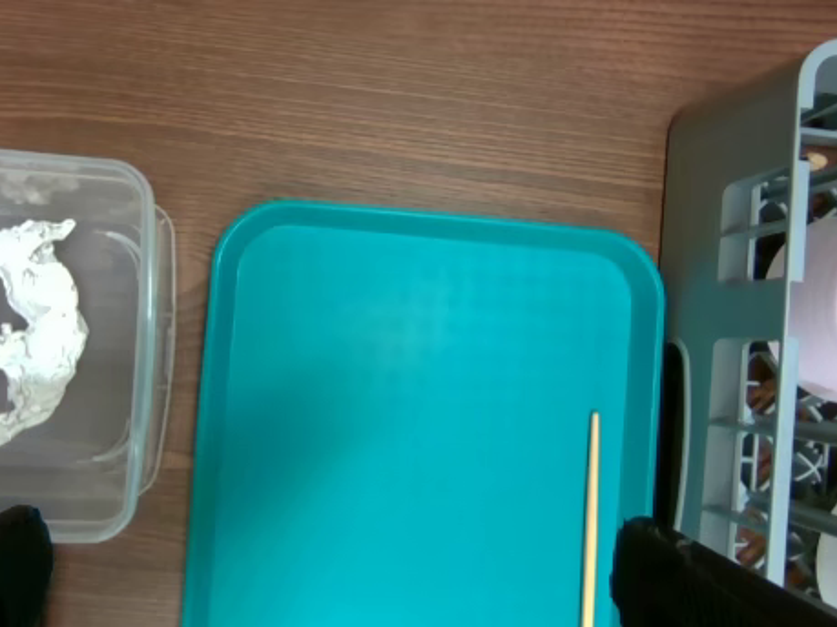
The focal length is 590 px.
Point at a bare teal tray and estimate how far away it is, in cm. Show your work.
Pixel: (427, 338)
Edge pixels: (199, 425), (654, 460)
Apparent span = √((654 − 199)² + (460 − 425)²) = 456 px
True span ≈ 30.5 cm
Distance = focal length × true span / apparent span = 590 × 30.5 / 456 = 39.5 cm
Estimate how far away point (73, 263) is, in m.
0.378
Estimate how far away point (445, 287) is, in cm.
40.2
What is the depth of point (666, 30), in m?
0.424
